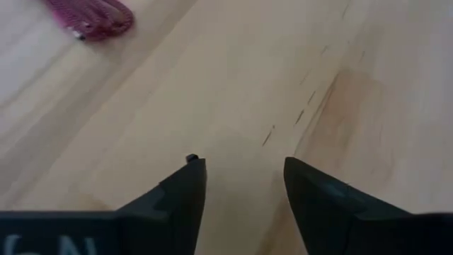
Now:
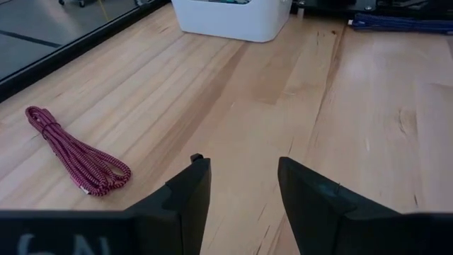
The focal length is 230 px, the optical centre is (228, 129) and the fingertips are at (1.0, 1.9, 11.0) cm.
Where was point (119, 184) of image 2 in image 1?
[117, 31]
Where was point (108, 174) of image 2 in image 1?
[105, 17]
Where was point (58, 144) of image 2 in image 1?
out of view
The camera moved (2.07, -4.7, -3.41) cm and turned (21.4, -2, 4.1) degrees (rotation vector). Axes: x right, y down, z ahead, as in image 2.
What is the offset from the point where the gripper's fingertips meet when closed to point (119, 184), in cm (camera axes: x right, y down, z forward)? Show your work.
Match in image 1: (117, 31)
Lens distortion: small
Corrected for the turn = (117, 31) rotated by (-21.4, 2, -4.1) degrees = (131, 130)
Disparity in y = 130 − 184 = -54 px
Pixels from centre = 130 − 129 = 1 px
Depth = (focal length × move down − pixels from centre × move ahead) / disparity = (230 × (-4.7) − 1 × (-3.41)) / (-54) = (-1081 − (-3.41)) / (-54) = -1077.59 / (-54) = 20.0 cm
Right of the camera = (x − centre x) × depth / focal length = (119 − 228) × 20.0 / 230 = -9.5 cm
Down from the camera = (y − centre y) × depth / focal length = (184 − 129) × 20.0 / 230 = 4.8 cm
Offset = (right, down, depth) − fingertips = (-9.5, 4.8, 20.0) − (1.0, 1.9, 11.0) = (-10.5, 2.9, 9.0) cm
Between the fingers? no
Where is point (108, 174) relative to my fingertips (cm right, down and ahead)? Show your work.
Match in image 1: (105, 17)
Lens distortion: small
Corrected for the turn = (105, 17) rotated by (-21.4, 2, -4.1) degrees = (122, 119)
Disparity in y = 119 − 174 = -55 px
Pixels from centre = 119 − 129 = -10 px
Depth = (focal length × move down − pixels from centre × move ahead) / disparity = (230 × (-4.7) − (-10) × (-3.41)) / (-55) = (-1081 − 34.1) / (-55) = -1115.1 / (-55) = 20.3 cm
Right of the camera = (x − centre x) × depth / focal length = (108 − 228) × 20.3 / 230 = -10.6 cm
Down from the camera = (y − centre y) × depth / focal length = (174 − 129) × 20.3 / 230 = 4.0 cm
Offset = (right, down, depth) − fingertips = (-10.6, 4.0, 20.3) − (1.0, 1.9, 11.0) = (-11.6, 2.1, 9.3) cm
Between the fingers? no
